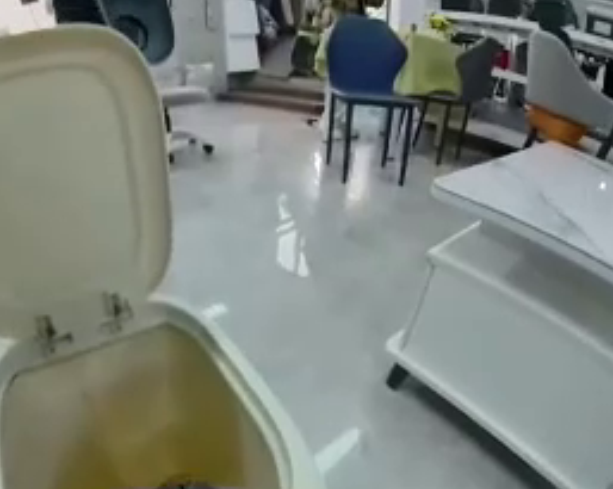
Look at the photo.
<question>Judging from the image, how far is point (432, 242) from point (194, 194), in metres?</question>
<answer>1.06</answer>
<question>what depth is the lid at
Measure in metres. If something is missing from the image, reply "unknown".</question>
<answer>0.21</answer>
